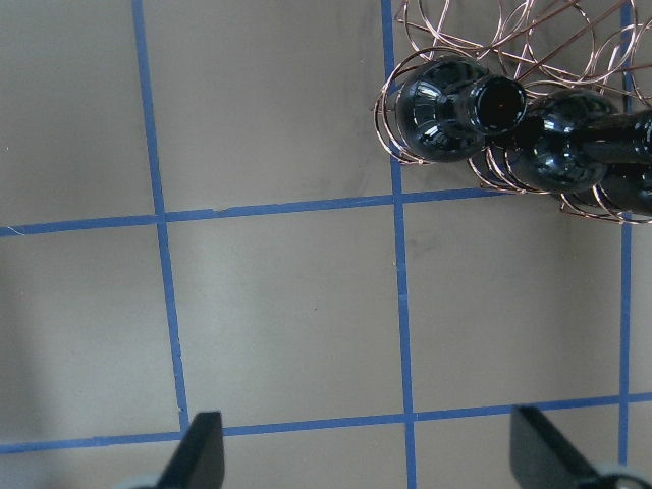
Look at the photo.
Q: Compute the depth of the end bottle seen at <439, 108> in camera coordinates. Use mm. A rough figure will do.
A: 296 millimetres
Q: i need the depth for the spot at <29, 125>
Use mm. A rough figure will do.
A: 470 millimetres
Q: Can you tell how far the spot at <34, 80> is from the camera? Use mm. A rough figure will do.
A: 464 millimetres
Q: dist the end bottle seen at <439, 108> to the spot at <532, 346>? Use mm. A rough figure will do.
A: 323 millimetres
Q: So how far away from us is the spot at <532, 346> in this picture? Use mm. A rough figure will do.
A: 506 millimetres
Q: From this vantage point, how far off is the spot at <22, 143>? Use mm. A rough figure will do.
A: 472 millimetres
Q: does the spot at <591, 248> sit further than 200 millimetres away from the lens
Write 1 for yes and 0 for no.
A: 1
